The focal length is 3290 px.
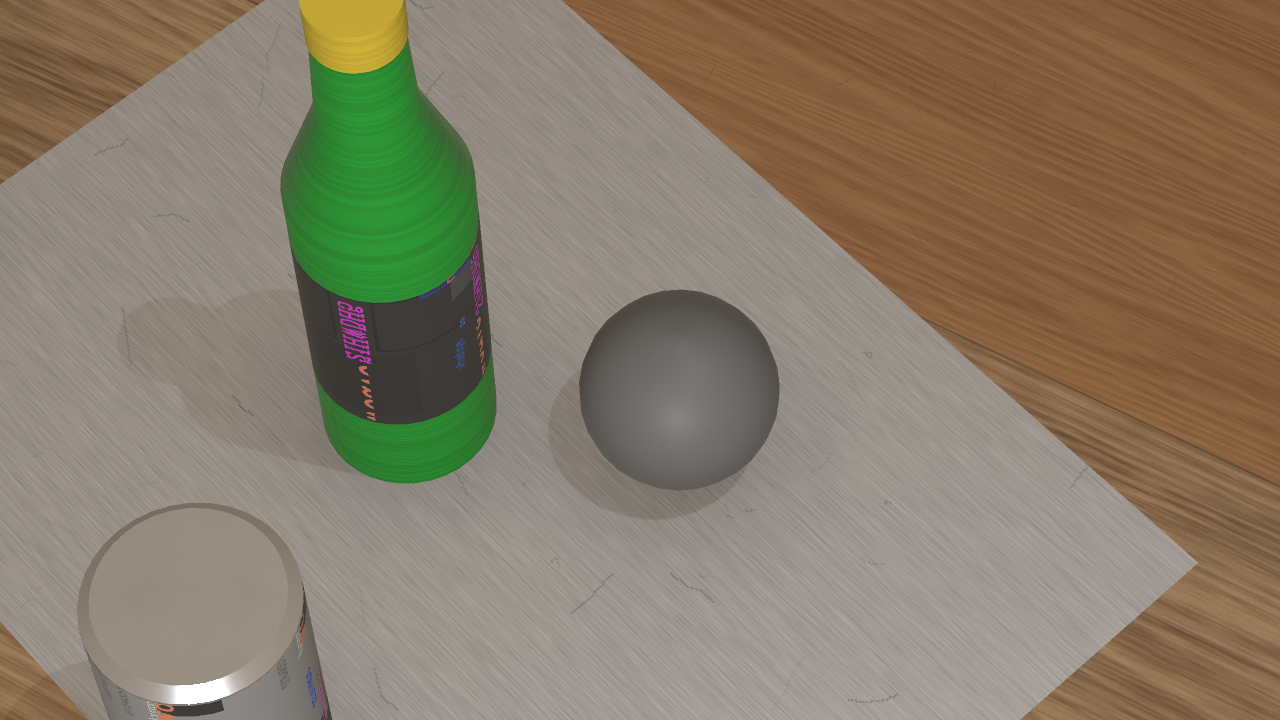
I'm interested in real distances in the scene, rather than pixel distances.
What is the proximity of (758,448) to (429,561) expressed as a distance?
0.117m

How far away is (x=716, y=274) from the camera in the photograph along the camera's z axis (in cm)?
115.7

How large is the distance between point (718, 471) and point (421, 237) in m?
0.144

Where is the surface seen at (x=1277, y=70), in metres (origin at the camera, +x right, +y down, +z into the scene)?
(0.454, -0.206, 2.344)

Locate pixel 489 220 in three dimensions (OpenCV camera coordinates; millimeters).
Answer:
(-54, -50, 1170)

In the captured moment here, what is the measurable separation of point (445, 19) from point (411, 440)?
198mm

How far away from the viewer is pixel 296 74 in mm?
1204

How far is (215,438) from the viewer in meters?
1.124

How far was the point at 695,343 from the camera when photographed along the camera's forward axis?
1064mm

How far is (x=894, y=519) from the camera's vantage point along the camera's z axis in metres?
1.105

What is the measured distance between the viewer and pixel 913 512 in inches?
43.56

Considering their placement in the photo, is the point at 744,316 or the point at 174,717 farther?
the point at 744,316

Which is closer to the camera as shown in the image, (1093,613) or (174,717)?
(174,717)

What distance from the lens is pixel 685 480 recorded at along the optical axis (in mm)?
1078

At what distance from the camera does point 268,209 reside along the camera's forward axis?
3.849 feet

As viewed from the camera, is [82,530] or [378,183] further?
[82,530]

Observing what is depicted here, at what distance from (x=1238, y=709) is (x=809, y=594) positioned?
0.145 meters

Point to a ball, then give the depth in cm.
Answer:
[679,390], 106.0 cm
